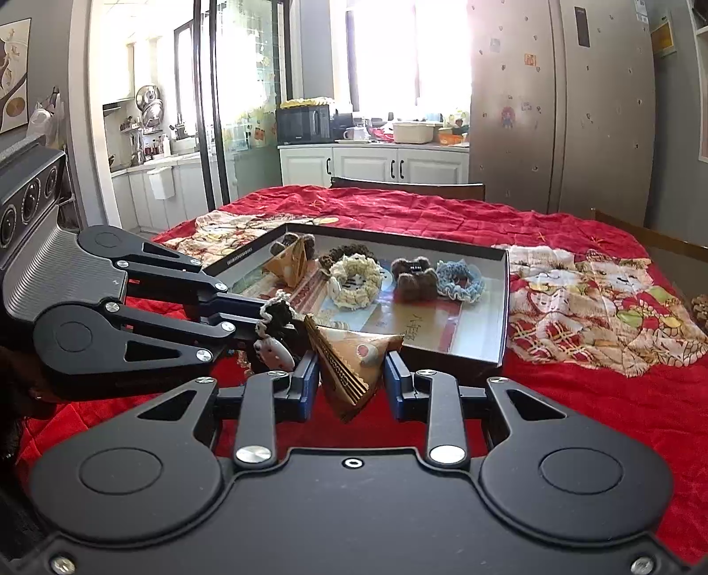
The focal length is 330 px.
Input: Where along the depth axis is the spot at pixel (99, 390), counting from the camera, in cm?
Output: 10 centimeters
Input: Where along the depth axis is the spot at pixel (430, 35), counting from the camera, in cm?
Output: 181 centimeters
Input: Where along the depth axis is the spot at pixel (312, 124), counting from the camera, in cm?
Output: 205 centimeters
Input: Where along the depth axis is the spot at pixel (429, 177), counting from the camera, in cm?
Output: 184 centimeters
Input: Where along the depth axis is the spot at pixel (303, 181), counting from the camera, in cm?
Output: 224 centimeters
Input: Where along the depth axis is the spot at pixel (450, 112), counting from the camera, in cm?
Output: 187 centimeters
